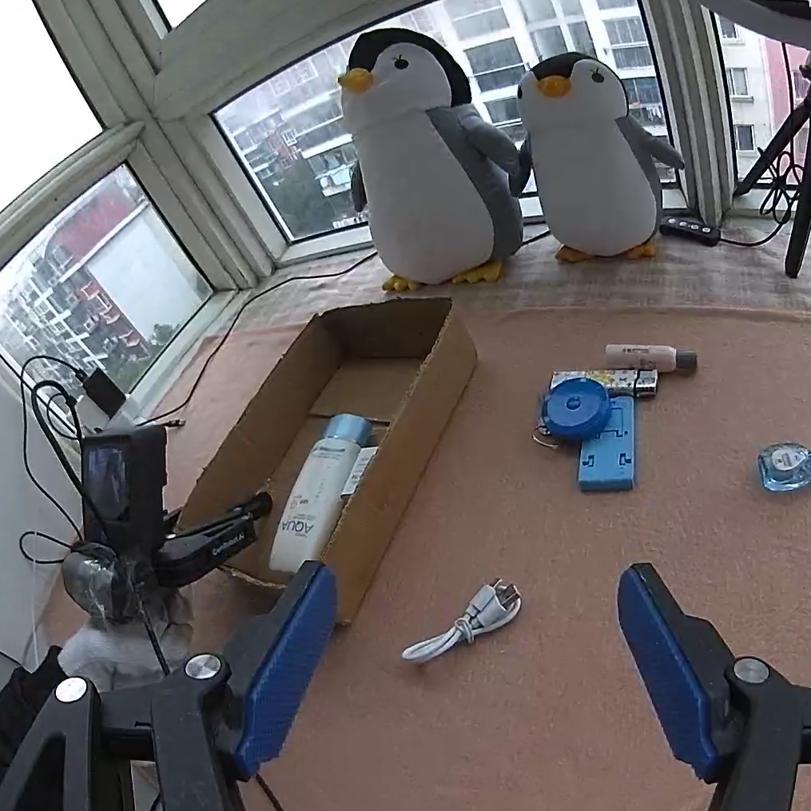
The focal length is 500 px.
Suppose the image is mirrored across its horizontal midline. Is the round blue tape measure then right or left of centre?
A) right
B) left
A)
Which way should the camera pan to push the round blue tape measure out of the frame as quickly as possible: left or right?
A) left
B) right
A)
